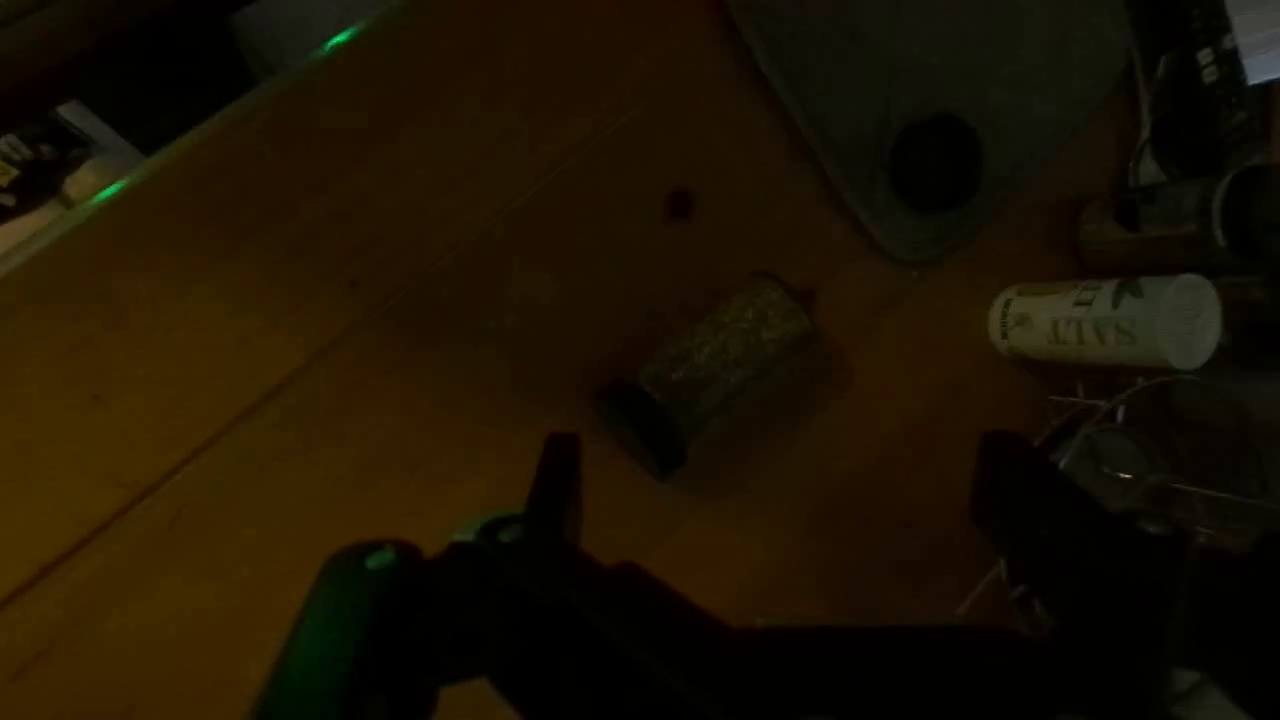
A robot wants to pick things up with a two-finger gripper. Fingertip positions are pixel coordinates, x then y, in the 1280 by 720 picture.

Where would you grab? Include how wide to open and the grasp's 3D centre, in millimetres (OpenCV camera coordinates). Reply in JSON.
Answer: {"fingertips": [[613, 304], [744, 446]], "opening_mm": 86, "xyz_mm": [16, 6, 309]}

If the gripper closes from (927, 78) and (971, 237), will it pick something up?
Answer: Yes

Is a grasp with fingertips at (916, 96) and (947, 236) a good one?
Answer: Yes

